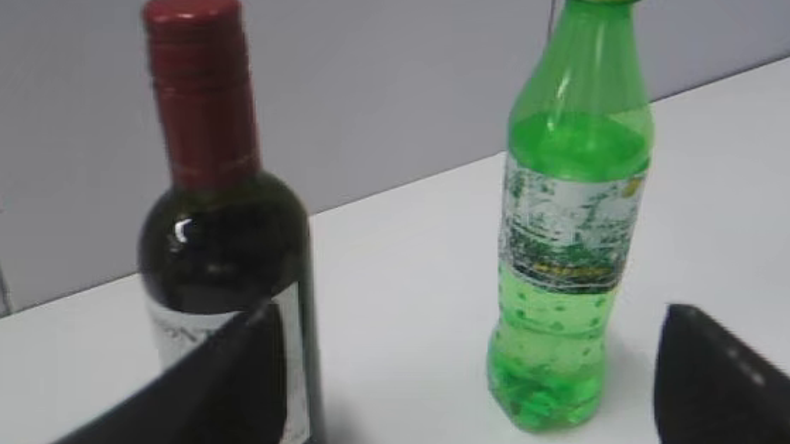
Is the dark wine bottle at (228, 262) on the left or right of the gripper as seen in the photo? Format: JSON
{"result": "left"}
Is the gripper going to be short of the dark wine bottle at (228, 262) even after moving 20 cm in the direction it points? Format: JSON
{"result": false}
